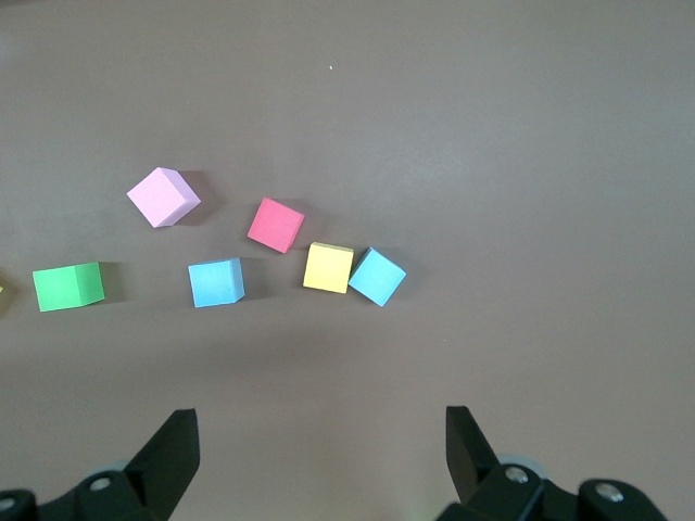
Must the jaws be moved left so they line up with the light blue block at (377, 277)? no
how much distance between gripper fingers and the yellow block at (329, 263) roughly 439 mm
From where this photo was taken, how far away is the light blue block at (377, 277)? Depth: 595 mm.
